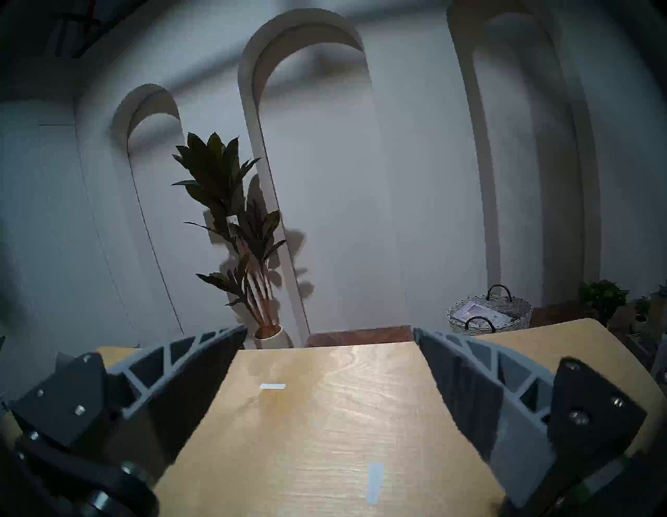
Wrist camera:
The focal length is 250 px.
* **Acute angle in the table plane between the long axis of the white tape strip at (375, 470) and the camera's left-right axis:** 79°
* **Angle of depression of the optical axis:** 14°
